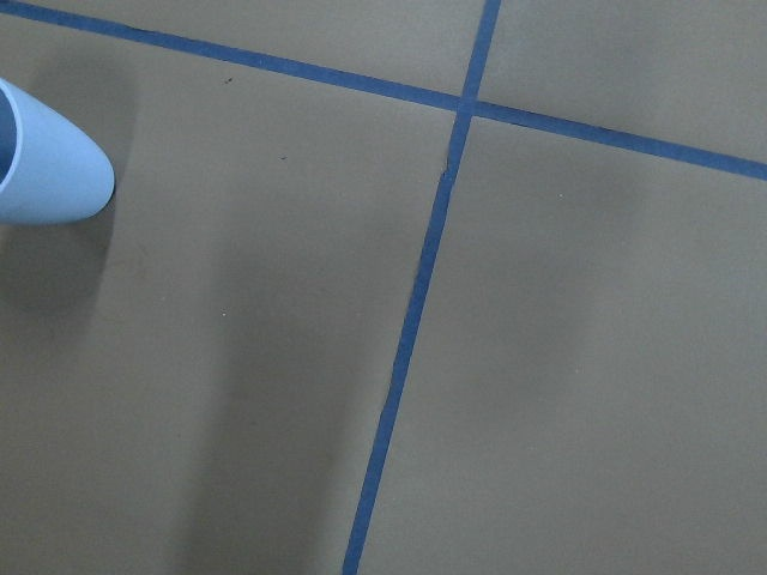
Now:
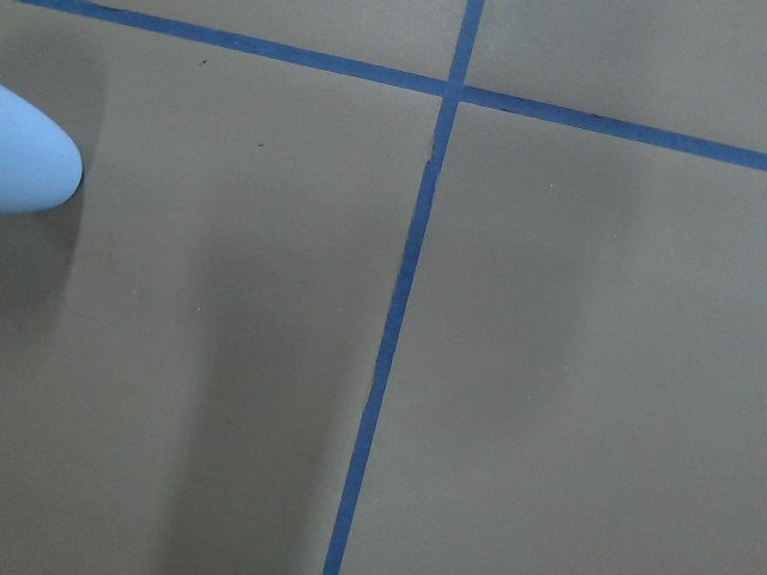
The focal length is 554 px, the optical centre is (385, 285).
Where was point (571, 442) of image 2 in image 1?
[582, 443]
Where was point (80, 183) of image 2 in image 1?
[112, 195]
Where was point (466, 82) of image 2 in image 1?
[479, 97]
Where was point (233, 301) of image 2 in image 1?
[256, 306]
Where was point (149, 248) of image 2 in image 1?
[176, 256]
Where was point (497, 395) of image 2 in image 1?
[511, 397]
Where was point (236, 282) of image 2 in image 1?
[260, 288]
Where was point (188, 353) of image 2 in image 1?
[213, 357]
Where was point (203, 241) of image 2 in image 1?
[228, 249]
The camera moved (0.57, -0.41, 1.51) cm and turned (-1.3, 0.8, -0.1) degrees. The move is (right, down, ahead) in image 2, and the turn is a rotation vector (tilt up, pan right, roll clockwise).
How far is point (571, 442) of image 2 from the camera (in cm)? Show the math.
In image 1: (582, 443)
Lens distortion: small
With the camera's turn undone = (582, 443) rotated by (1.3, -0.8, 0.1) degrees = (572, 429)
Disparity in y = 429 - 442 = -13 px
Pixels from centre = 429 - 285 = 144 px
Depth = (focal length · move down - pixels from centre · move ahead) / disparity = (554 · (-0.41) - 144 · 1.51) / (-13) = (-227.14 - 217.44) / (-13) = -444.58 / (-13) = 34.2 cm
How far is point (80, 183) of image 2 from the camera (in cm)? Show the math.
In image 1: (112, 195)
Lens distortion: small
With the camera's turn undone = (112, 195) rotated by (1.3, -0.8, 0.1) degrees = (101, 181)
Disparity in x = 101 - 80 = 21 px
Pixels from centre = 101 - 385 = -284 px
Depth = (focal length · move right - pixels from centre · move ahead) / disparity = (554 · 0.57 - (-284) · 1.51) / 21 = (315.78 - (-428.84)) / 21 = 744.62 / 21 = 35.5 cm
